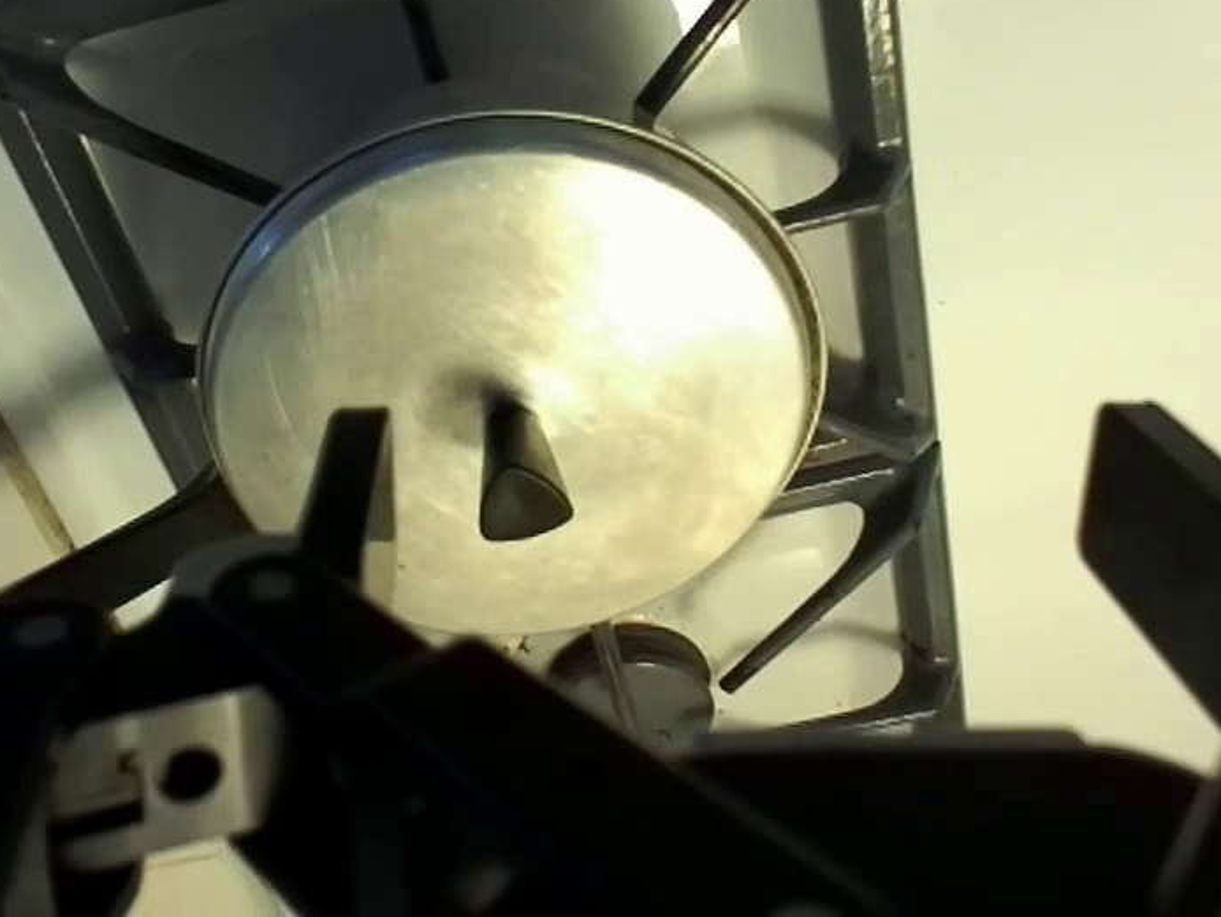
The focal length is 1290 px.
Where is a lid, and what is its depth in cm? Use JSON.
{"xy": [523, 280], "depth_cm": 30.5}
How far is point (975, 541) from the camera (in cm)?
48.9
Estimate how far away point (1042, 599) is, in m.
0.51
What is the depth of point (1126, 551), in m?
0.15
